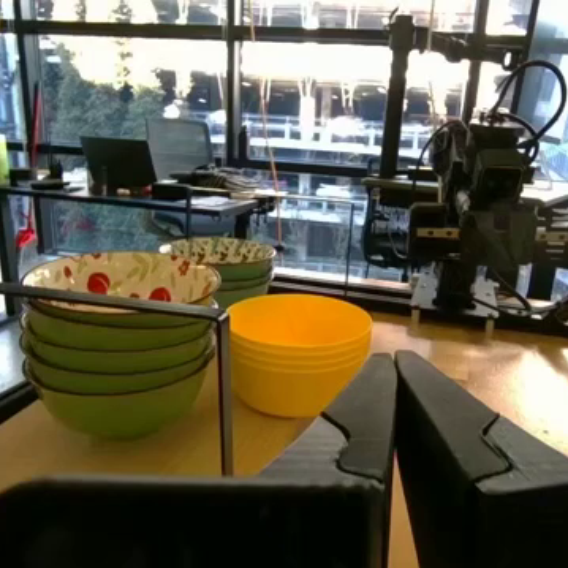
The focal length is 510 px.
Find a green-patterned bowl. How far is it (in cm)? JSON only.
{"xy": [62, 333], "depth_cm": 29.3}
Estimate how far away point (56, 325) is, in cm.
29.2
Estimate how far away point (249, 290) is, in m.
0.520
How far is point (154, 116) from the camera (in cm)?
303.6
